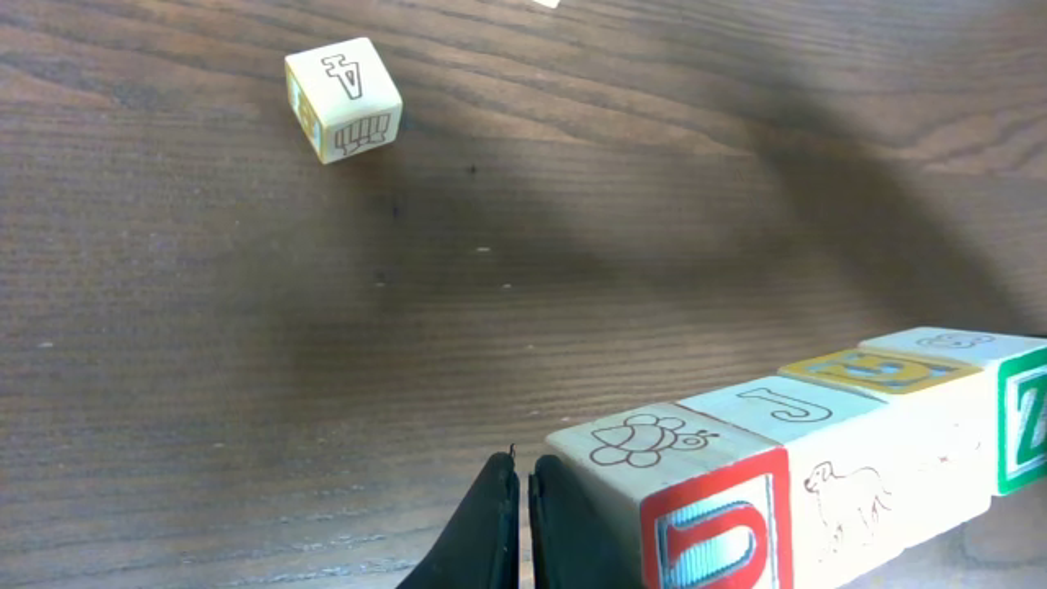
[request] Check which of the red-faced block near (710, 524) and the cube near (342, 100) is farther from the camera. Reply in plain English.
[reply] The cube, it's more distant.
[request] Planning a pinch grasp on the cube near (342, 100): how wide is it? Reply in plain English.
[reply] Approximately 3.9 cm.
